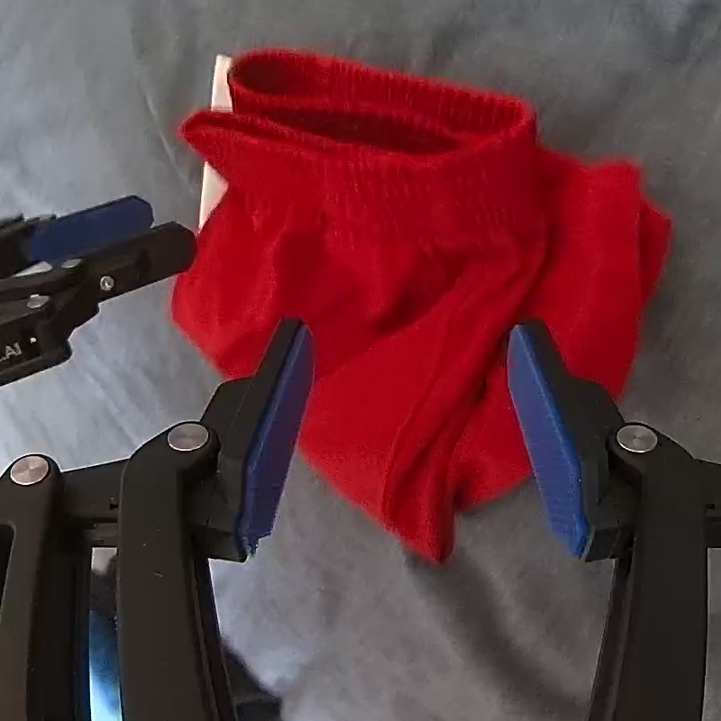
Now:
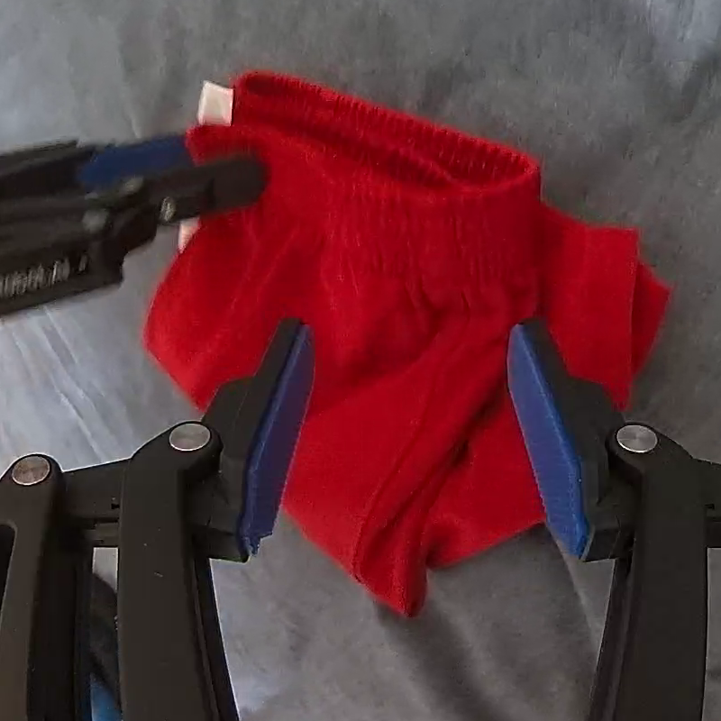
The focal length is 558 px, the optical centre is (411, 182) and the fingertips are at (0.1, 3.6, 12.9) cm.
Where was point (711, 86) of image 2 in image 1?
[703, 28]
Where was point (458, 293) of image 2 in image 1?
[469, 242]
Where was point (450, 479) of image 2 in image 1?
[471, 417]
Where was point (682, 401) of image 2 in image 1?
[693, 332]
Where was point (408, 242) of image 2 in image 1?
[414, 205]
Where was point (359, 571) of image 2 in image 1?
[389, 518]
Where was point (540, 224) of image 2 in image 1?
[542, 172]
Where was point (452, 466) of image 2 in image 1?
[473, 404]
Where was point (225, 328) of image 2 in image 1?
[248, 297]
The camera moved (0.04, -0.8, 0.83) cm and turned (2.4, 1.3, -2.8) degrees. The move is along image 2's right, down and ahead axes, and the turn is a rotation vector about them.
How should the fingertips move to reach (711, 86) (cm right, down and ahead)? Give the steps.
Same point in image 1: (703, 28)
Lens distortion: too large to triangulate
Depth by eye ≈ 13.6 cm
Right of the camera ≈ 8.3 cm
Down from the camera ≈ -2.7 cm
Offset = (right, down, depth) - fingertips = (8.3, -2.7, 13.6) - (0.1, 3.6, 12.9) = (8.2, -6.3, 0.7) cm
Between the fingers? no
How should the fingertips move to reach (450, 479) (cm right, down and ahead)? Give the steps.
Same point in image 1: (471, 417)
Lens distortion: too large to triangulate
Depth by eye ≈ 14.2 cm
Right of the camera ≈ 1.1 cm
Down from the camera ≈ 8.4 cm
Offset = (right, down, depth) - fingertips = (1.1, 8.4, 14.2) - (0.1, 3.6, 12.9) = (1.0, 4.8, 1.3) cm
Between the fingers? no
